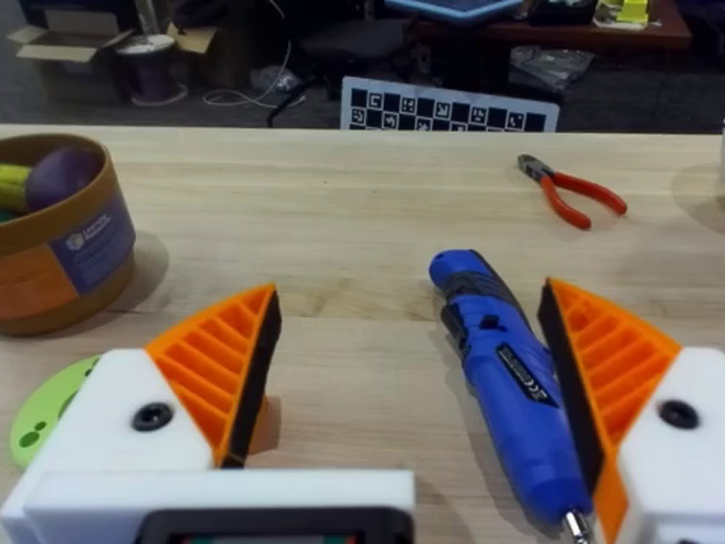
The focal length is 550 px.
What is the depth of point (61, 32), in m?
3.037
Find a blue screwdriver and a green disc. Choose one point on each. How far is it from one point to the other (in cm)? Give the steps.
Blue screwdriver: pixel (508, 364), depth ≈ 31.5 cm
Green disc: pixel (44, 405), depth ≈ 32.3 cm
Offset across the image ≈ 27.1 cm
Depth offset = 32.3 - 31.5 = 0.8 cm
Distance = √(offset across the image² + depth offset²) = √(27.1² + 0.8²) = 27.1 cm
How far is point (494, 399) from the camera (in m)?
0.304
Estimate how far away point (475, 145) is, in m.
0.617
